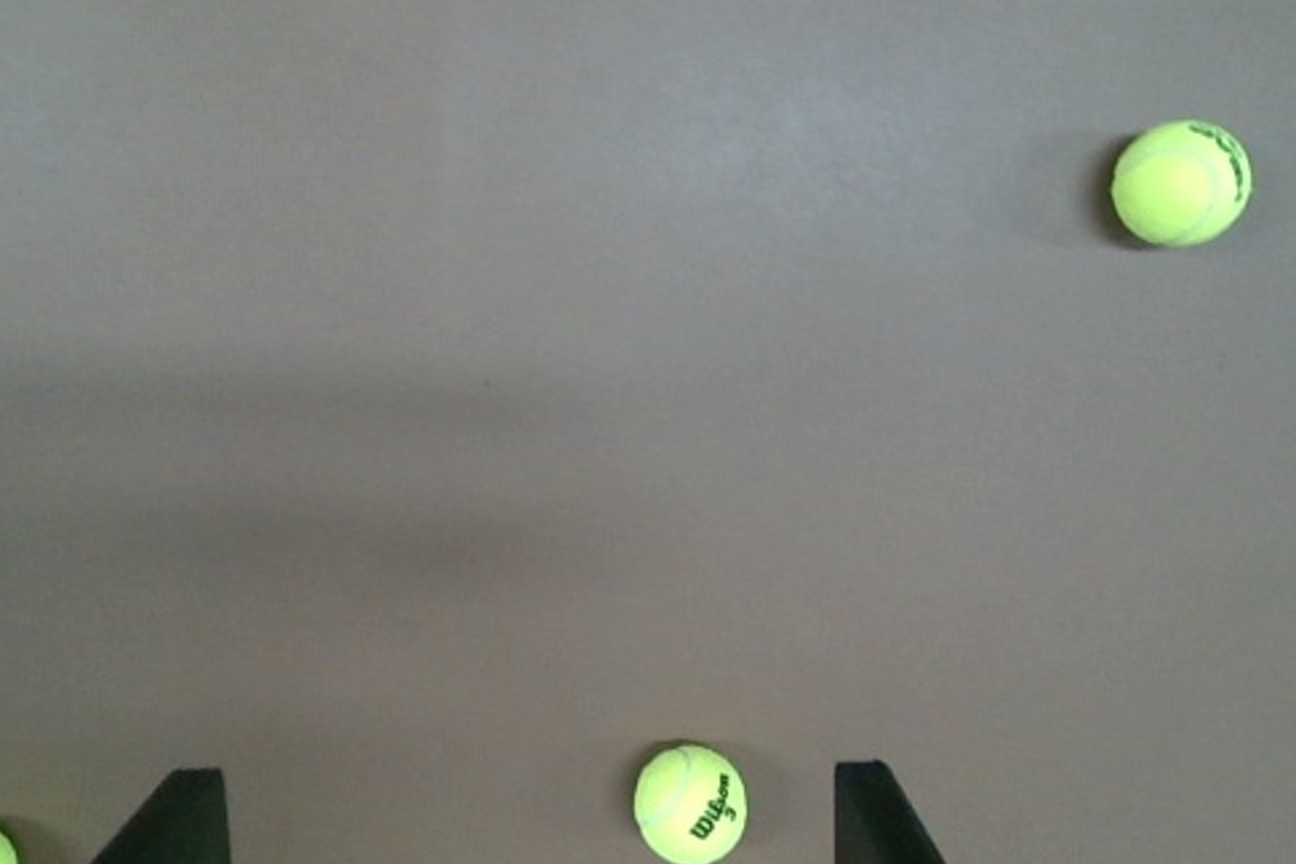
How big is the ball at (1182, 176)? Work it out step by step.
True size ≈ 6.7 cm
Endpoints: (1182, 121), (1182, 246)
Size in pixels = 246 − 121 = 125 px
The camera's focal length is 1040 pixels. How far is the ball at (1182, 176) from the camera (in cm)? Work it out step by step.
Distance = focal length × true size / size in pixels = 1040 × 6.7 / 125 = 55.7 cm
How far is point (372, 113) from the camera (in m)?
0.591
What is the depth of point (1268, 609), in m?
0.639
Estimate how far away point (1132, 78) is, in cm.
58.7
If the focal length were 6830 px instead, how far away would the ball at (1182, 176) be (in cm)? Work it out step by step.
Distance = focal length × true size / size in pixels = 6830 × 6.7 / 125 = 366.1 cm
